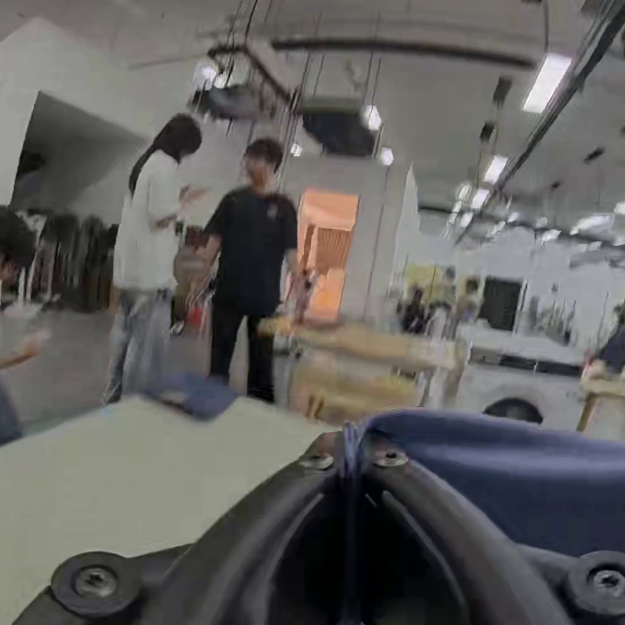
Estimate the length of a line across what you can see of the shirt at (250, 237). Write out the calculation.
Actual size ≈ 71.2 cm
Edges: (229, 304), (265, 194)
Apparent size = √((265 - 229)² + (304 - 194)²) = 116 px
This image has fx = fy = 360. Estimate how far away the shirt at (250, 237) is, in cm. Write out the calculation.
Depth = focal length · actual size / apparent size = 360 · 71.2 / 116 = 221.0 cm
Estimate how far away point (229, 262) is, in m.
2.14
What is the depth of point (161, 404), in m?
0.95
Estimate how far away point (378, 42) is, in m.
3.85
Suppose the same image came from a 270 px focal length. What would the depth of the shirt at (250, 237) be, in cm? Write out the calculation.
Depth = focal length · actual size / apparent size = 270 · 71.2 / 116 = 165.7 cm
